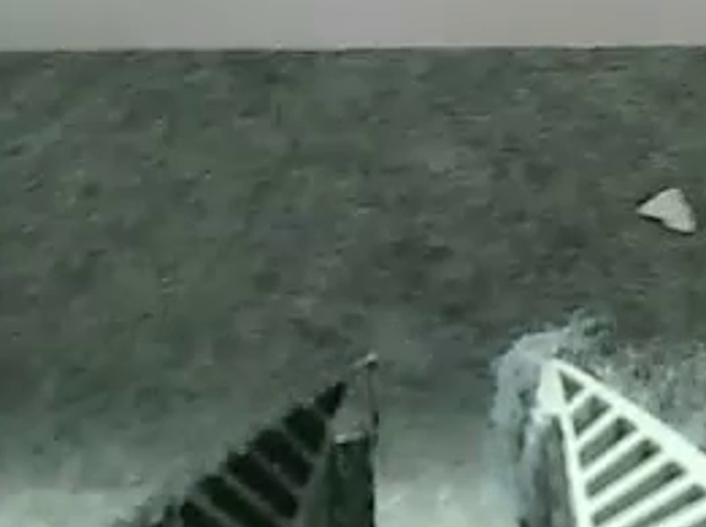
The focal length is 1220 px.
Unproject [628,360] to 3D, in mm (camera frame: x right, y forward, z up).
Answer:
(57, 249, -20)

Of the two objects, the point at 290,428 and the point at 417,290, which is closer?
the point at 290,428

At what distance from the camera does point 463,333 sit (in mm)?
254

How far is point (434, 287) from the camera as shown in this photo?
26.0cm

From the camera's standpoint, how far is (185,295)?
0.262 metres

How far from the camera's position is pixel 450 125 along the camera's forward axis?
11.03 inches

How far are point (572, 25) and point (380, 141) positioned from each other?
0.054 metres

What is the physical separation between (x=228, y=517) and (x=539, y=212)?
0.564 feet

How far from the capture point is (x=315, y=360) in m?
0.253

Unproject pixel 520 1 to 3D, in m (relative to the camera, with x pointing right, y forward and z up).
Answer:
(0.039, 0.278, 0.061)

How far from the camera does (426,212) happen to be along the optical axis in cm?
26.9

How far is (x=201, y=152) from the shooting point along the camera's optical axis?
27.9 centimetres

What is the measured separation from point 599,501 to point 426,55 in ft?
0.649

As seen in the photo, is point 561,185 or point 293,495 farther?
point 561,185

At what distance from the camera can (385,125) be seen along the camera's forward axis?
0.922 feet

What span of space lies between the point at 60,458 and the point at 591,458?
0.507ft

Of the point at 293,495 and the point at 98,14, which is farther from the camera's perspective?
the point at 98,14
